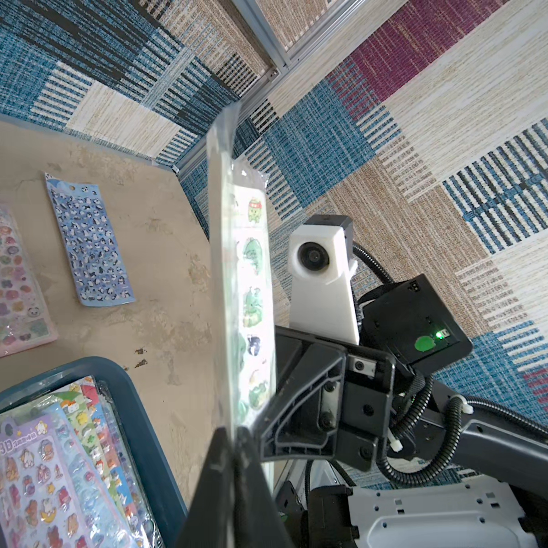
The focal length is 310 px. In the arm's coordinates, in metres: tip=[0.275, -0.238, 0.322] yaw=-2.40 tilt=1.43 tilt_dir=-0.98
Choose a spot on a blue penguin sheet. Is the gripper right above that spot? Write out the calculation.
Blue penguin sheet: pixel (103, 286)
Spot straight below the gripper: left of the image
Error right in the image ≈ 0.025 m
Error up in the image ≈ 0.307 m
Image right, in the arm's axes = (cos(yaw), sin(yaw)) = (cos(-2.40), sin(-2.40)) = (-0.737, -0.675)
Image up, in the arm's axes = (-sin(yaw), cos(yaw)) = (0.675, -0.737)
Move = error right × image right + error up × image up = 0.025 × (-0.737, -0.675) + 0.307 × (0.675, -0.737) = (0.189, -0.243) m
Target = tip + move = (0.275, -0.238) + (0.189, -0.243) = (0.464, -0.481) m
Length of the move = √(0.189² + (-0.243)²) = 0.308 m
Lined up (within 0.02 m)? 0.308 ≥ 0.02, so no
